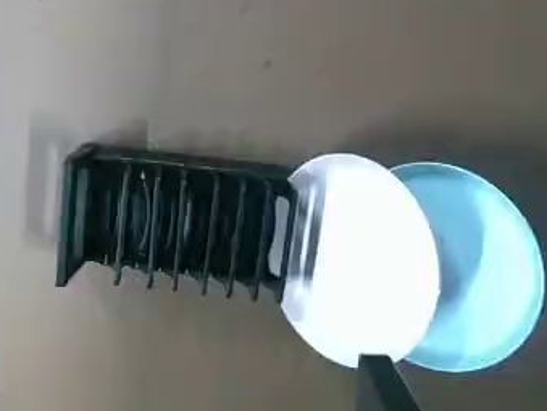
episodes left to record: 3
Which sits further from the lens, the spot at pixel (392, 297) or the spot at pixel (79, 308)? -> The spot at pixel (79, 308).
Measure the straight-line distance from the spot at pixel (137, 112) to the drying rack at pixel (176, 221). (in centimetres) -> 11.3cm.
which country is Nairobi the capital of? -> Kenya
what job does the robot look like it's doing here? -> It looks like it's moving plates into or out of a dish rack.
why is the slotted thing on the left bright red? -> It isn't red, it's black.
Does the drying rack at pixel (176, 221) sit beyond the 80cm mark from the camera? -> No.
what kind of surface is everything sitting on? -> It's a plain, brownish flat surface.
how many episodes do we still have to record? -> There are 3 episodes left to record.
